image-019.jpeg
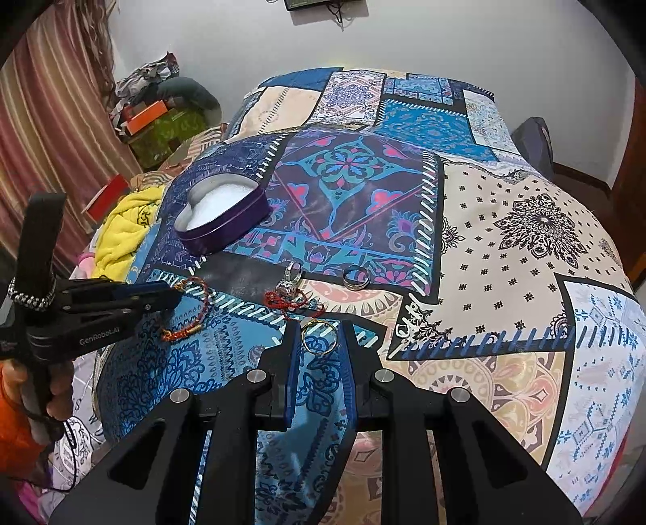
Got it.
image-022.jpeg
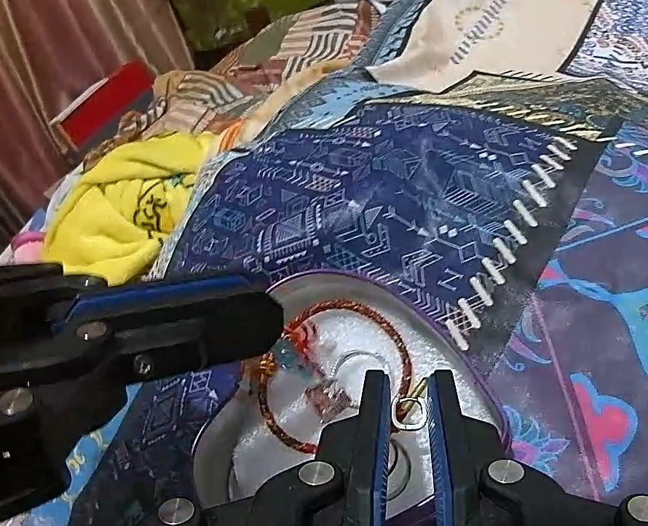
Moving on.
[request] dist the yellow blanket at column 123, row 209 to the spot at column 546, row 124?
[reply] The estimated distance from the spot at column 546, row 124 to the yellow blanket at column 123, row 209 is 39.9 cm.
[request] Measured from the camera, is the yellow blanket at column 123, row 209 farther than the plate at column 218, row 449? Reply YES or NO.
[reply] YES.
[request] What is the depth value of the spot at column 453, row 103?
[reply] The camera sees the spot at column 453, row 103 at a depth of 23.7 cm.
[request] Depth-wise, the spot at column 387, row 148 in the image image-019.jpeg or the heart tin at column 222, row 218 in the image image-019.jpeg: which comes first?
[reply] Of the heart tin at column 222, row 218 in the image image-019.jpeg and the spot at column 387, row 148 in the image image-019.jpeg, the one nearer the lens is the heart tin at column 222, row 218 in the image image-019.jpeg.
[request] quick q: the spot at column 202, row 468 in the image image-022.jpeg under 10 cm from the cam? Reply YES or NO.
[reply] NO.
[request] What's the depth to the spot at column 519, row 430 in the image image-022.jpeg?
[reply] In camera coordinates, the spot at column 519, row 430 in the image image-022.jpeg has a depth of 13.8 cm.
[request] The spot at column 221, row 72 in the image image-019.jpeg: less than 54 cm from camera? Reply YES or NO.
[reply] NO.
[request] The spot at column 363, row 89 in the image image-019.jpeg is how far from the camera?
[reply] The camera is separated from the spot at column 363, row 89 in the image image-019.jpeg by 55.1 cm.
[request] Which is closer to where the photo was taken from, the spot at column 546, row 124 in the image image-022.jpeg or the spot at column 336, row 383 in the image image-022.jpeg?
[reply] Comparing the spot at column 546, row 124 in the image image-022.jpeg with the spot at column 336, row 383 in the image image-022.jpeg, the nearer to the camera is the spot at column 336, row 383 in the image image-022.jpeg.
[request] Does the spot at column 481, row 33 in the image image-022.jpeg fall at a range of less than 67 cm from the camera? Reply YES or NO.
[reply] YES.
